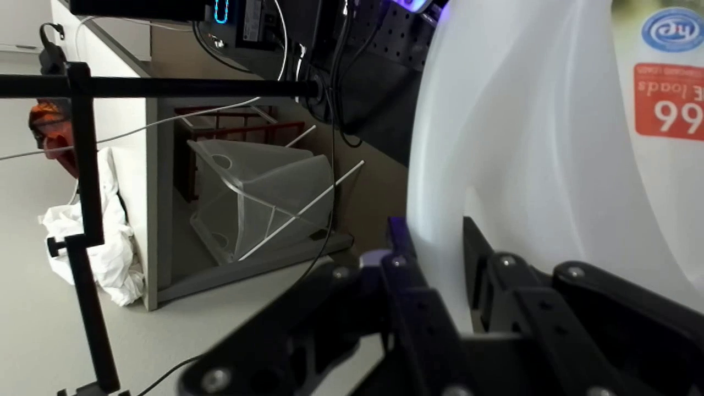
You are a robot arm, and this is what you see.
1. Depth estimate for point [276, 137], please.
212.8 cm
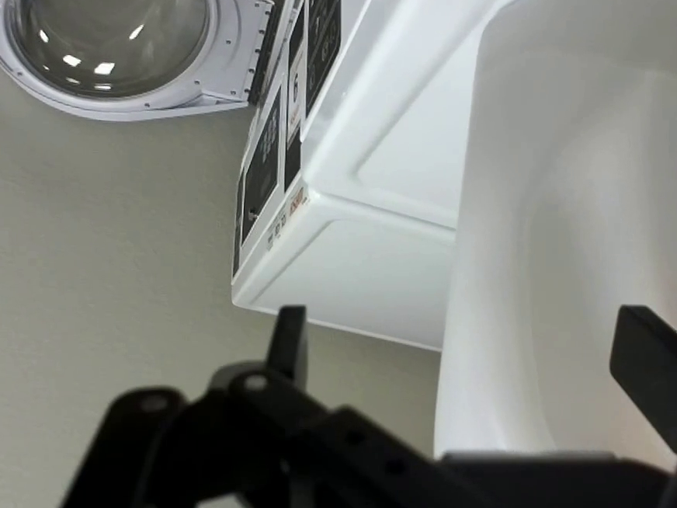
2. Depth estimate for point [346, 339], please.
123.3 cm
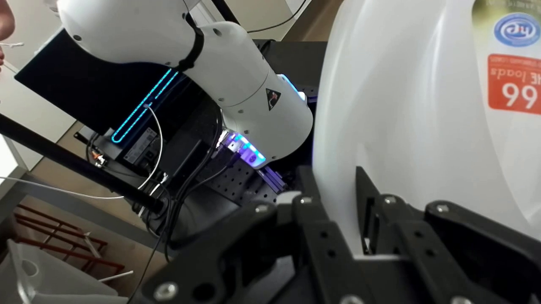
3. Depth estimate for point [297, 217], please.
11.4 cm
